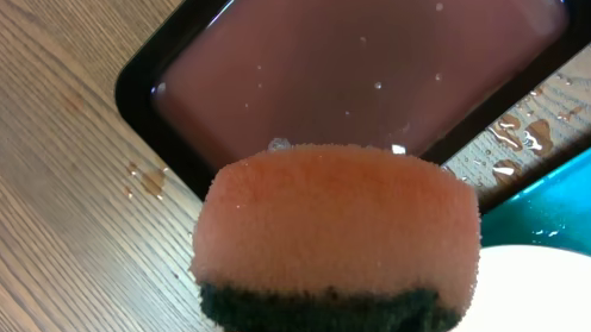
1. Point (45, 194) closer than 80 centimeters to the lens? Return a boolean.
True
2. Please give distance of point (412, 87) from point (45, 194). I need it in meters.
About 0.306 meters.
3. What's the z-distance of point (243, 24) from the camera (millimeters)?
About 276 millimeters.
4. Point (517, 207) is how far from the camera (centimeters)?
About 26.7 centimeters.
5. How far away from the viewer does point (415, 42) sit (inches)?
About 10.2 inches.
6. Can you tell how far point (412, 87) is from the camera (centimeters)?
About 26.5 centimeters.
